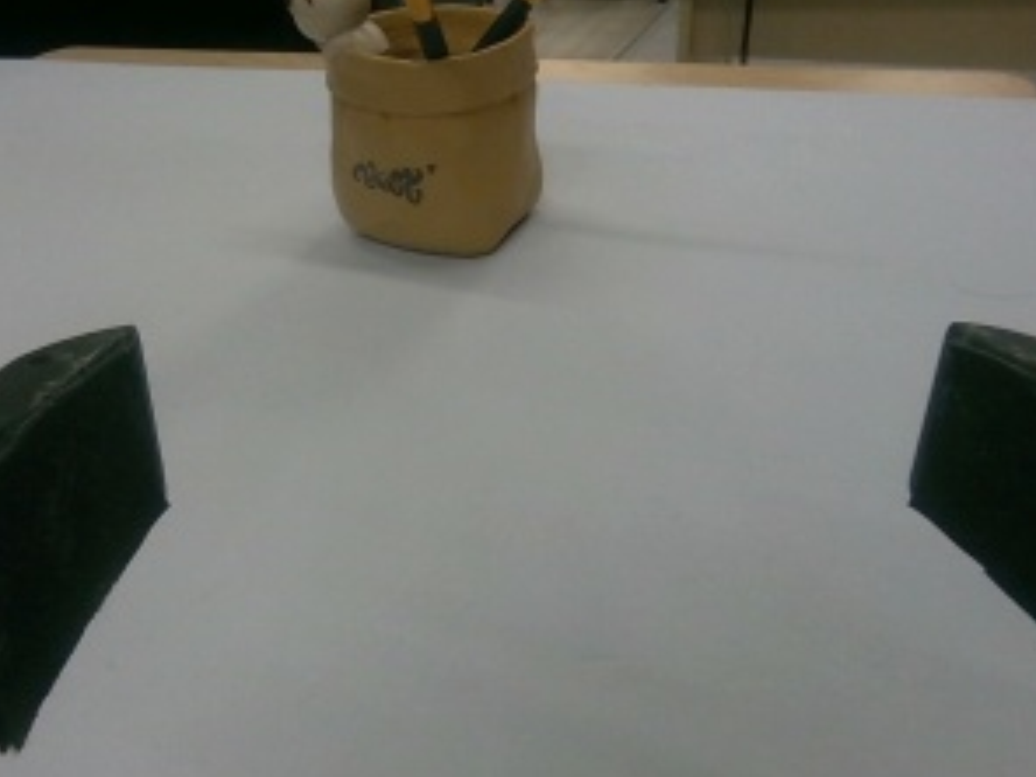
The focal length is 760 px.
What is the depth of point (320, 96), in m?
0.475
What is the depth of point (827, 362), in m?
0.224
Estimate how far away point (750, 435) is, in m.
0.204
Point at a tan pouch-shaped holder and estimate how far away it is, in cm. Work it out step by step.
Position in the image: (435, 155)
Endpoints: (334, 138), (533, 126)
Size in pixels = √((533 - 334)² + (138 - 126)²) = 199 px
True size ≈ 7.6 cm
Distance = focal length × true size / size in pixels = 760 × 7.6 / 199 = 29.0 cm
